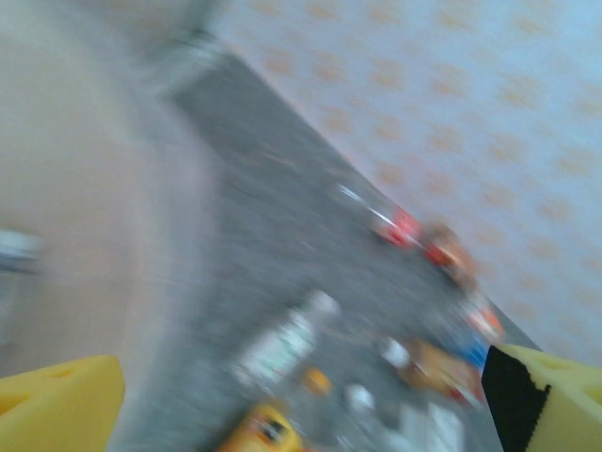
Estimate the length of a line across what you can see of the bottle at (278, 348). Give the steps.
Actual size: about 16.7 cm
Opposite edges: (244, 386), (327, 296)
Apparent size = sqrt((327 - 244)^2 + (386 - 296)^2) = 122 px
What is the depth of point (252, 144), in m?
0.59
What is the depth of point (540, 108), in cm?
51.8
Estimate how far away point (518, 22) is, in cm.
46.3
